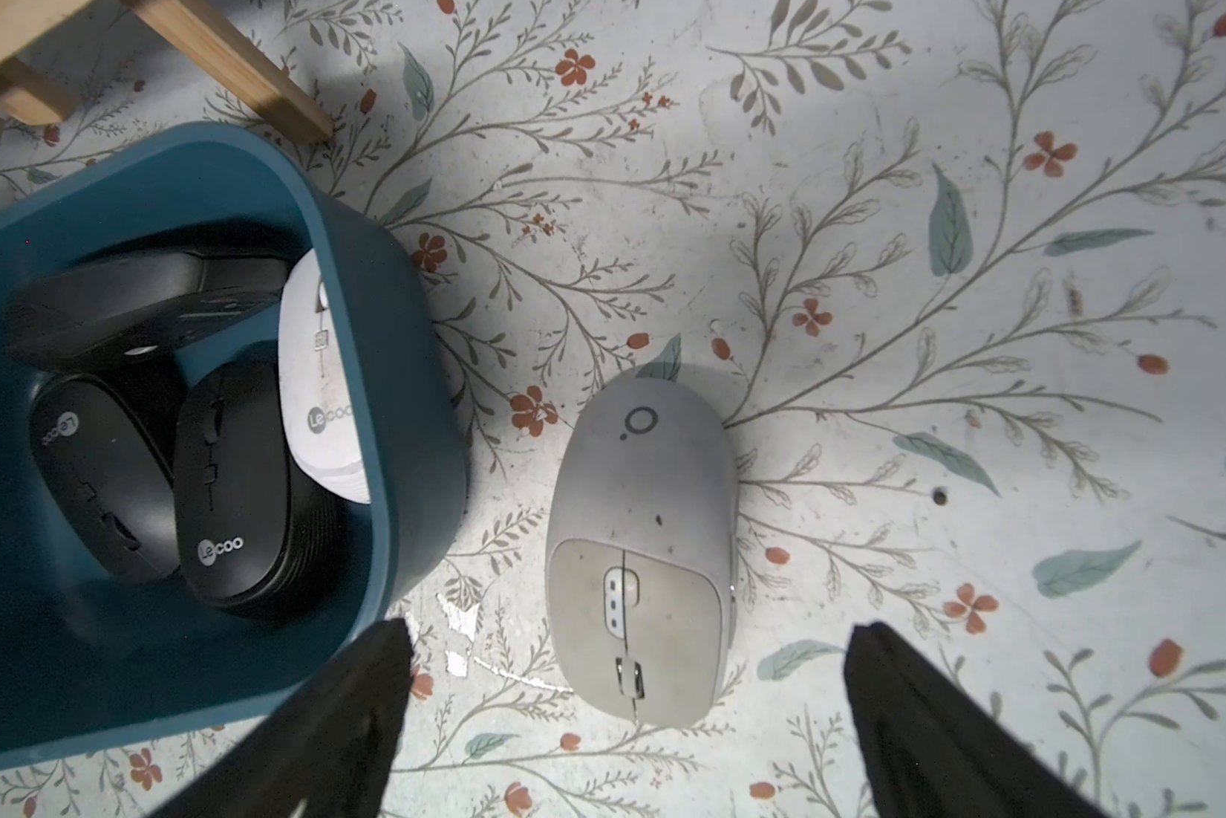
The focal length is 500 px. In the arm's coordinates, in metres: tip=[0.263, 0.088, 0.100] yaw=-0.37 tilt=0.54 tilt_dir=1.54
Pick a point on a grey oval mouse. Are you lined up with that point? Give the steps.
Grey oval mouse: at (645, 543)
Going straight down, the gripper lands at: (674, 558)
Error right in the image ≈ -0.009 m
Error up in the image ≈ 0.003 m
Image right, in the arm's axes = (cos(yaw), sin(yaw)) = (cos(-0.37), sin(-0.37)) = (0.932, -0.362)
Image up, in the arm's axes = (-sin(yaw), cos(yaw)) = (0.362, 0.932)
Move = error right · image right + error up · image up = -0.009 · (0.932, -0.362) + 0.003 · (0.362, 0.932) = (-0.007, 0.006) m
Goal = tip + move = (0.263, 0.088) + (-0.007, 0.006) = (0.256, 0.094) m
Distance to move = √((-0.007)² + 0.006²) = 0.009 m
Lined up (within 0.02 m)? 0.009 < 0.02, so yes
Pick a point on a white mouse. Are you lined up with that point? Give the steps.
White mouse: at (320, 389)
Going straight down, the gripper lands at: (674, 558)
Error right in the image ≈ -0.128 m
Error up in the image ≈ 0.045 m
Image right, in the arm's axes = (cos(yaw), sin(yaw)) = (cos(-0.37), sin(-0.37)) = (0.932, -0.362)
Image up, in the arm's axes = (-sin(yaw), cos(yaw)) = (0.362, 0.932)
Move = error right · image right + error up · image up = -0.128 · (0.932, -0.362) + 0.045 · (0.362, 0.932) = (-0.103, 0.088) m
Goal = tip + move = (0.263, 0.088) + (-0.103, 0.088) = (0.160, 0.176) m
Distance to move = √((-0.103)² + 0.088²) = 0.135 m
Lined up (within 0.02 m)? 0.135 ≥ 0.02, so no
